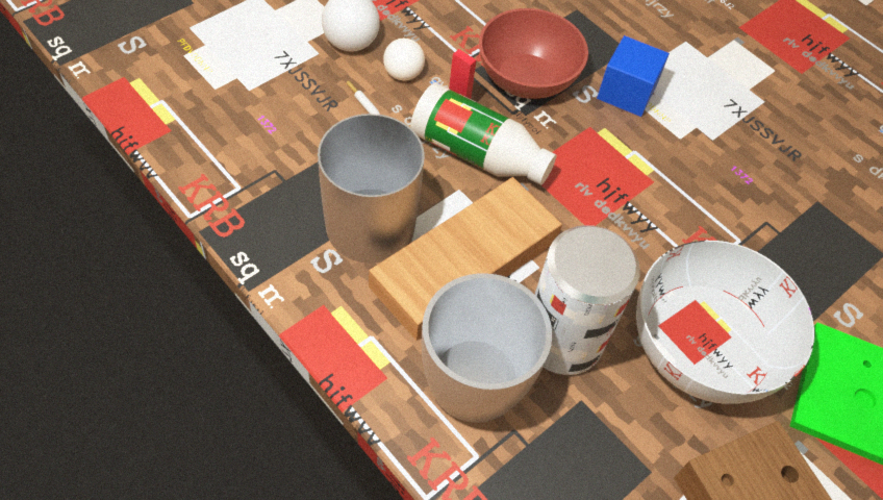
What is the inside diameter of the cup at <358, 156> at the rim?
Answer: Approximately 0.079 m.
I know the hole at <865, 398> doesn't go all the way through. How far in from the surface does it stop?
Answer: Approximately 0.005 m.
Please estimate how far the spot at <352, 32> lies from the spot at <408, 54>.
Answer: Approximately 0.059 m.
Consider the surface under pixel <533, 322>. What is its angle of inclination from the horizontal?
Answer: Approximately 88°.
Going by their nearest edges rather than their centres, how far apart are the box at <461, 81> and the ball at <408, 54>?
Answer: Approximately 0.038 m.
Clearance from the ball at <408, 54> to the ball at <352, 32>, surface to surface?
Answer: Approximately 0.018 m.
